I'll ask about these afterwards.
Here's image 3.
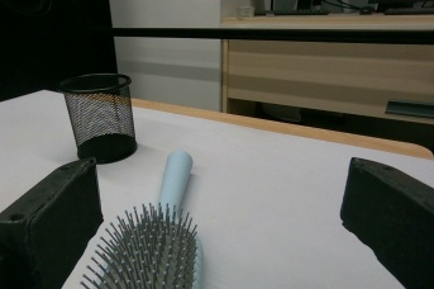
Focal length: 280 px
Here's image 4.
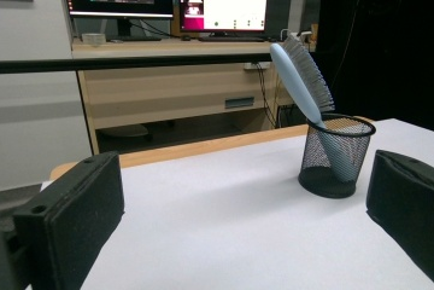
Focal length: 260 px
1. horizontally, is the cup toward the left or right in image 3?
left
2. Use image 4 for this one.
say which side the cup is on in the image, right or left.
right
